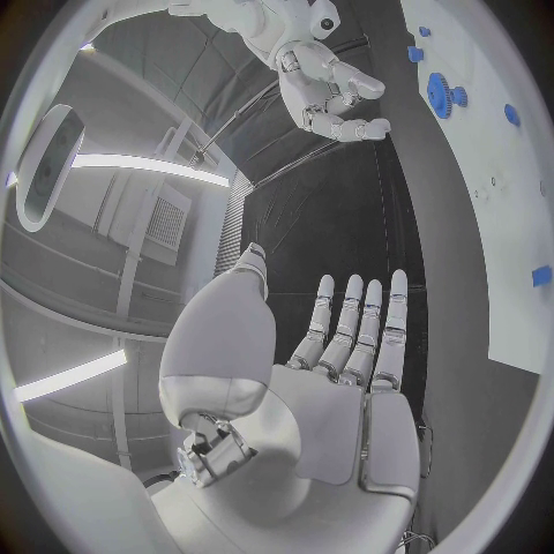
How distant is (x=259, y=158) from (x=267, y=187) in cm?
22.8

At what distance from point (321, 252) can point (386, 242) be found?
1.183ft

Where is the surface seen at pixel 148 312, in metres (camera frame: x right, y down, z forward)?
(-1.998, 0.419, 1.904)

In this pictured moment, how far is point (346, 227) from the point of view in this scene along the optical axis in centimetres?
78.6

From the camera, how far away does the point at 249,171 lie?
1394mm

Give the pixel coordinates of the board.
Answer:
[498,196]

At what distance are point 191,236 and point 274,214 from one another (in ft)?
6.090

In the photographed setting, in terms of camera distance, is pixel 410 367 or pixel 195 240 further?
pixel 195 240

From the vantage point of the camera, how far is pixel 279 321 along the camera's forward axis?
3.369ft

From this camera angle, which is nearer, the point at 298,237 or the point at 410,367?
the point at 410,367

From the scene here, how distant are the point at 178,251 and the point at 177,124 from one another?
166.3cm

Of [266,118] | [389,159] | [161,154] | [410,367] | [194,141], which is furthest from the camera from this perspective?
[194,141]

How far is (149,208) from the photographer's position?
1.420 metres

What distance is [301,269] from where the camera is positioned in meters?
0.966

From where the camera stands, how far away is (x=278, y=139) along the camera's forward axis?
1.043 meters

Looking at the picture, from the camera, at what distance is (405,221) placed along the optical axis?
0.574 meters

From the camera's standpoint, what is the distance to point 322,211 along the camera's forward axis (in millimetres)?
903

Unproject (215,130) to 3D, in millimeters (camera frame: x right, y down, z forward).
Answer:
(-487, -901, 950)
